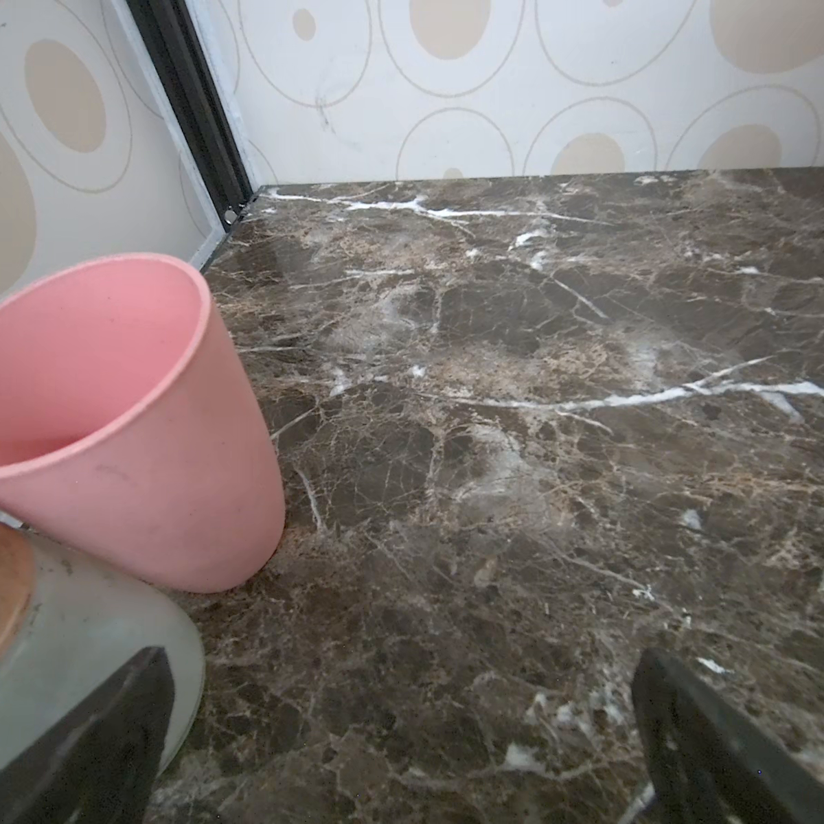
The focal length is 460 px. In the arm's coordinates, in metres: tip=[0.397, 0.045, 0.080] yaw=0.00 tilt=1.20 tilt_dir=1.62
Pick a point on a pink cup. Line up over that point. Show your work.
Pink cup: pixel (84, 410)
Going straight down, the gripper lands at: (431, 736)
Offset right in the image: about -0.113 m
Offset up in the image: about 0.083 m
Image right, in the arm's axes = (cos(yaw), sin(yaw)) = (cos(0.00), sin(0.00)) = (1.000, 0.000)
Image up, in the arm's axes = (-sin(yaw), cos(yaw)) = (0.000, 1.000)
Move = offset right * image right + offset up * image up = -0.113 * (1.000, 0.000) + 0.083 * (0.000, 1.000) = (-0.113, 0.083) m
New position = tip + move = (0.397, 0.045) + (-0.113, 0.083) = (0.284, 0.128) m
Distance to move = sqrt((-0.113)^2 + 0.083^2) = 0.140 m
Lined up before the move (within 0.02 m)? 0.140 >= 0.02, so no
